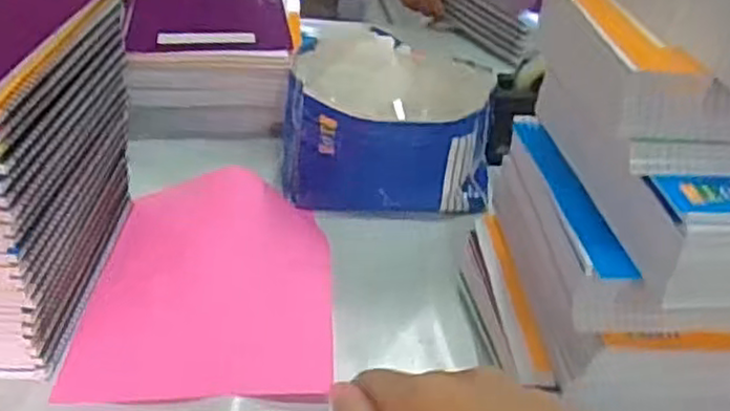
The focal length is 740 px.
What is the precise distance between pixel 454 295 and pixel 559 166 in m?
0.20

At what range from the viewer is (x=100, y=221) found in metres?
0.66

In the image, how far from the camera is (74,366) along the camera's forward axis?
0.57 meters

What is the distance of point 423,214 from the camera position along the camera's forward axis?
74.7cm

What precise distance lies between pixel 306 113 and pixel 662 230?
1.247 ft

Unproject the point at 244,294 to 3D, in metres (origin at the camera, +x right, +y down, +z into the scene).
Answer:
(-0.107, 0.079, 0.657)

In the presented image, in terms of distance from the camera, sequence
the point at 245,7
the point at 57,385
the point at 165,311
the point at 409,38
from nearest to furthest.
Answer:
the point at 57,385 < the point at 165,311 < the point at 245,7 < the point at 409,38

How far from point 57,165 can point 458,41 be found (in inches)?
32.70

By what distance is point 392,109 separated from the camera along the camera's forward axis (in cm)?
86.1

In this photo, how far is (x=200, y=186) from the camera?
27.31 inches

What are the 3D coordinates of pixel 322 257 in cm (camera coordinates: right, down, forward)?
(-3.9, 4.8, 68.6)

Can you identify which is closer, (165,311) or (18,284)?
(18,284)

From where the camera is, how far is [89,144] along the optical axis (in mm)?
606

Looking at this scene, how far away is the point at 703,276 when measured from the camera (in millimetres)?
414

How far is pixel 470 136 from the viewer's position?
2.329 ft

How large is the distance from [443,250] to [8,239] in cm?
39.3

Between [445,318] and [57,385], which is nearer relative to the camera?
[57,385]

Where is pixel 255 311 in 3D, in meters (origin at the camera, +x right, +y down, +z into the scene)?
(-0.097, 0.094, 0.653)

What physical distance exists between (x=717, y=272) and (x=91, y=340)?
1.503 feet

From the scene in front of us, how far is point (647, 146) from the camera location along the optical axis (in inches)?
16.55

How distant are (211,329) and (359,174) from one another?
0.676 feet

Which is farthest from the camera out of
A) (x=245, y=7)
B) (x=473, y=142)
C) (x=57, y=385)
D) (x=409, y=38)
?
(x=409, y=38)
